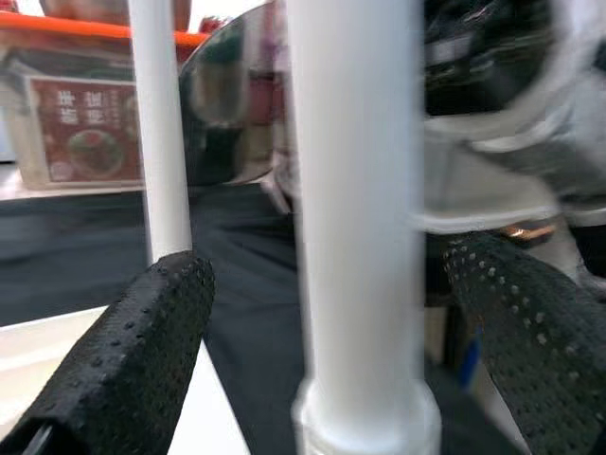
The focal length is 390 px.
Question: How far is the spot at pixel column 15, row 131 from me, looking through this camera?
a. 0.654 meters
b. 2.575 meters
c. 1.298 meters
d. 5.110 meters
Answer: a. 0.654 meters

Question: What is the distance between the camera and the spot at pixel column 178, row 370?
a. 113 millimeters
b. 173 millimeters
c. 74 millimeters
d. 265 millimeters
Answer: c. 74 millimeters

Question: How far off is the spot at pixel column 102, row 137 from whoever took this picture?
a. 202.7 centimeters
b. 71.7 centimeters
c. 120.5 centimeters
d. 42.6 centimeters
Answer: b. 71.7 centimeters

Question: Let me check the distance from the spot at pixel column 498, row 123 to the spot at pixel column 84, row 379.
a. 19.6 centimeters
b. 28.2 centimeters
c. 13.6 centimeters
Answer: a. 19.6 centimeters

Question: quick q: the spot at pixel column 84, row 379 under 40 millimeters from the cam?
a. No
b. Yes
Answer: a. No

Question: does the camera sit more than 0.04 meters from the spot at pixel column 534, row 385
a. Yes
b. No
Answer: a. Yes

